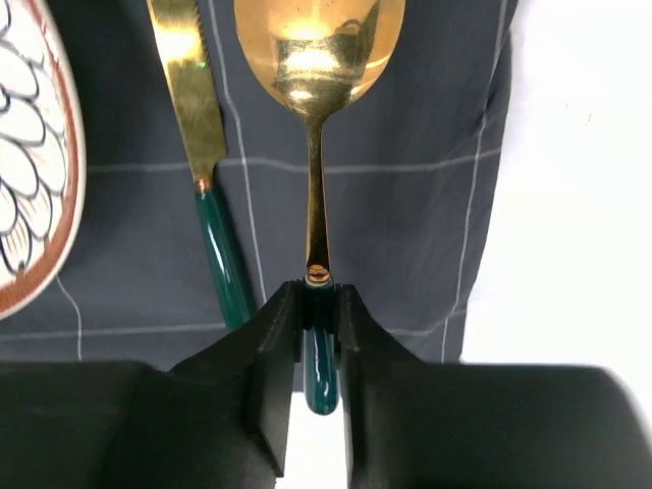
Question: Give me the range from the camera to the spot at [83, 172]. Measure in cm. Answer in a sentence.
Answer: The spot at [83, 172] is at a depth of 13.0 cm.

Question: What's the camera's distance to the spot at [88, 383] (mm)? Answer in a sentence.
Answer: From the viewpoint of this photo, the spot at [88, 383] is 33 mm away.

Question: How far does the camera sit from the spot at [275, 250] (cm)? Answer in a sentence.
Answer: The spot at [275, 250] sits 18.5 cm from the camera.

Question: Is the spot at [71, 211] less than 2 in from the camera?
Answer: No

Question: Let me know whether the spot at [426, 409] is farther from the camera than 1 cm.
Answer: Yes

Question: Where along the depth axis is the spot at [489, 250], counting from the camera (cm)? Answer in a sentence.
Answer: The spot at [489, 250] lies at roughly 18.8 cm from the camera.

